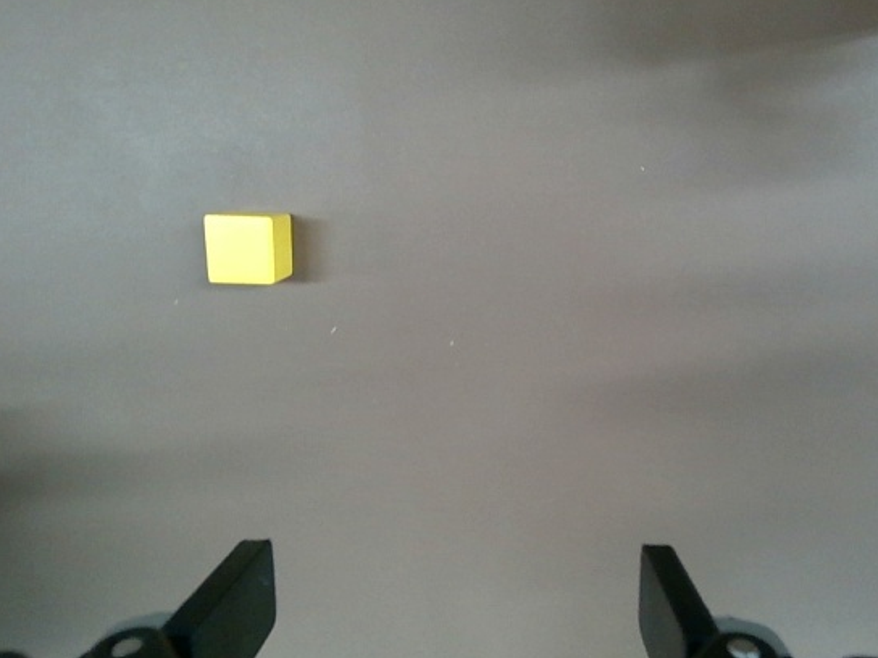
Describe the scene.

A yellow block sits on a plain grey surface, left of center in the upper half of the view. Two black gripper fingers reach in from the bottom edge, one on the left and one on the right. Soft shadows and a few tiny pale specks are visible on the surface.

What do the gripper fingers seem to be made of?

Black plastic or metal

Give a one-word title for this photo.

Cube

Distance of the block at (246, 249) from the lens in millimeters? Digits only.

457

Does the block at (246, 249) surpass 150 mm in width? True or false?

false

